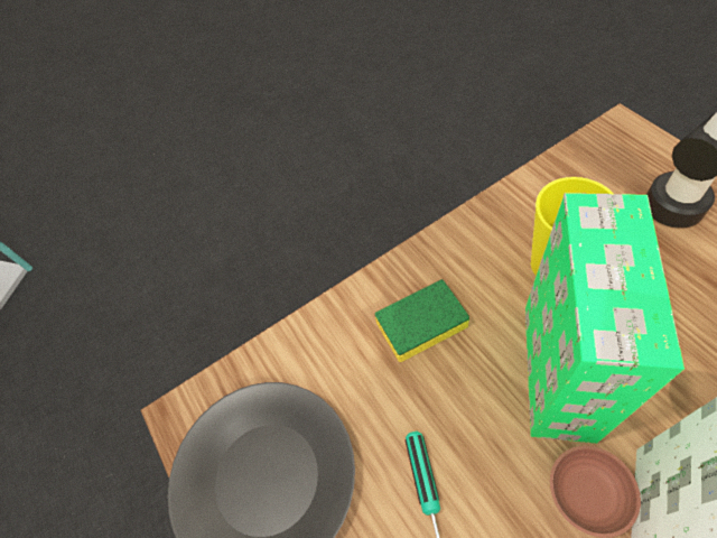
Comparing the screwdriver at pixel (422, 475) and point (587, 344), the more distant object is the screwdriver at pixel (422, 475).
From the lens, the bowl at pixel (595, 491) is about 48.2 cm away.
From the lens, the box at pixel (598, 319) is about 35.7 cm away.
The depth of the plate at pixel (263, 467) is 53.1 cm.
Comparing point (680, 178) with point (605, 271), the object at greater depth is point (680, 178).
